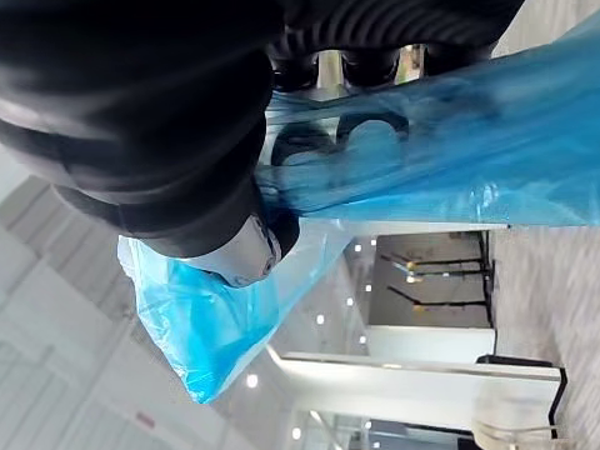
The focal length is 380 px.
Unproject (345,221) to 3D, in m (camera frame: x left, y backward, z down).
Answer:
(-0.013, -0.107, -0.001)

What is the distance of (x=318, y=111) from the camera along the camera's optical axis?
0.371 ft

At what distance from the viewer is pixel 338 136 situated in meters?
0.105

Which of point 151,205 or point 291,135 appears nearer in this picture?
point 151,205

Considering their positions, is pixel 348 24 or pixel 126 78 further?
pixel 348 24

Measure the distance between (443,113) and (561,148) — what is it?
2.6 centimetres

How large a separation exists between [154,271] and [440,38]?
0.093 meters

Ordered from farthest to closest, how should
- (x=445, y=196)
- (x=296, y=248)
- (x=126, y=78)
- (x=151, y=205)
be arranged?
(x=296, y=248) > (x=445, y=196) > (x=151, y=205) > (x=126, y=78)

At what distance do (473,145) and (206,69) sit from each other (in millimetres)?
60

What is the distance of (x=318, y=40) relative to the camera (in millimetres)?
88

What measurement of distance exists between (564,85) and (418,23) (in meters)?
0.033

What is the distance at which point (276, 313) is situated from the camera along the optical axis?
0.416 feet

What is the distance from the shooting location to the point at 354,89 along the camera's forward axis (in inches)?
4.77

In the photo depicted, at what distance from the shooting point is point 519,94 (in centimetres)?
8.0

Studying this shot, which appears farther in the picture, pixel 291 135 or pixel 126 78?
pixel 291 135

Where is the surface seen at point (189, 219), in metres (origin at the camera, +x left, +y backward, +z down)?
(0.022, -0.074, -0.001)

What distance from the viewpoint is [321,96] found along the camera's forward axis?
0.405 feet

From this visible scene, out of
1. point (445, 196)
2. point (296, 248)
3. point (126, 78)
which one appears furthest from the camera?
point (296, 248)

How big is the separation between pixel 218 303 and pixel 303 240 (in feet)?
0.110

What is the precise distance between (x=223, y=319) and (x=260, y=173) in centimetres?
4.5

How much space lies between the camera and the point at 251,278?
0.347ft

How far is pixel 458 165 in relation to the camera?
0.290 ft

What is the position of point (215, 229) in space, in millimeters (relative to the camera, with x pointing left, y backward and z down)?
(18, -82, 1)
